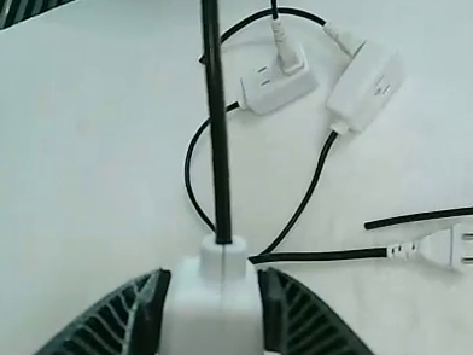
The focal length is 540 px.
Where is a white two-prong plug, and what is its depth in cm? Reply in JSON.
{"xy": [444, 249], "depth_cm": 28.8}
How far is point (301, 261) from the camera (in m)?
0.335
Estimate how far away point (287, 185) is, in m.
0.361
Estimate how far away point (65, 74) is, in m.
0.573
